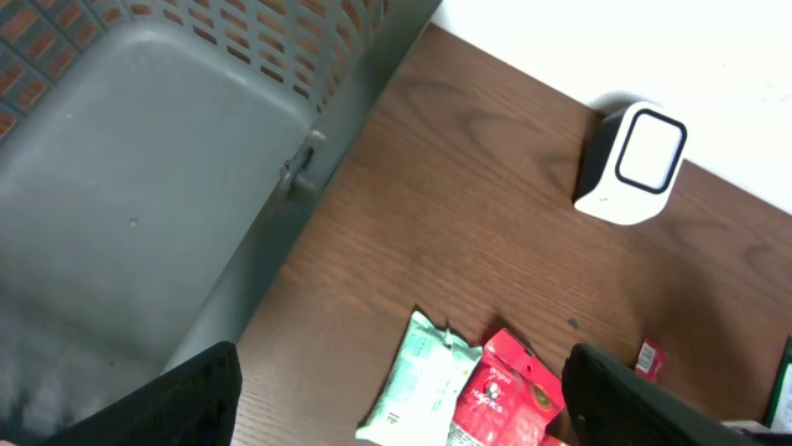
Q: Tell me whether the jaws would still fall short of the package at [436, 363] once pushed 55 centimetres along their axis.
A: Nope
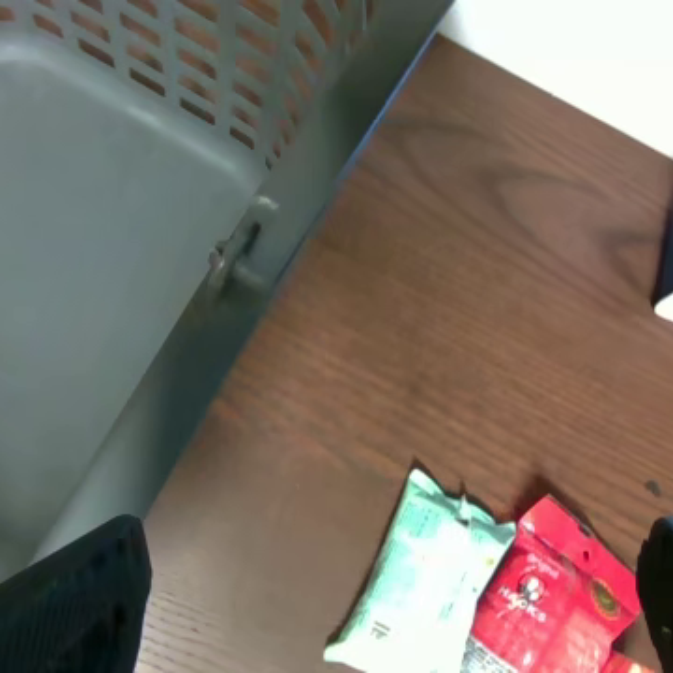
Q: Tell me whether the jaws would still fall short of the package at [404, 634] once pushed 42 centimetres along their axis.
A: Nope
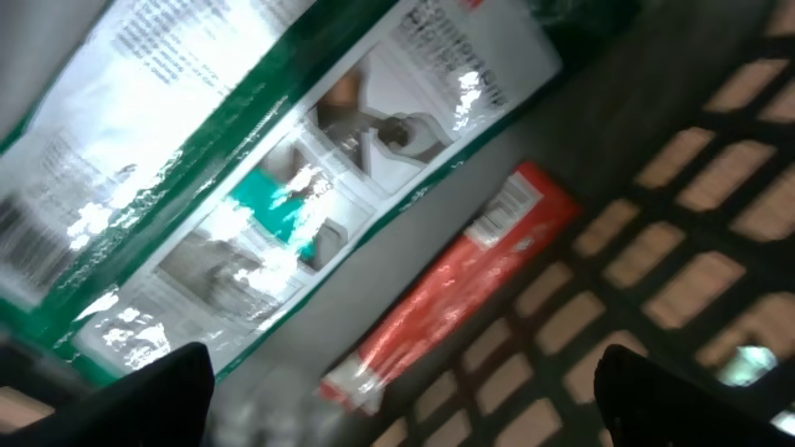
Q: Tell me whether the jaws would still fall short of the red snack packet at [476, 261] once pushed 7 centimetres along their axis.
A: Yep
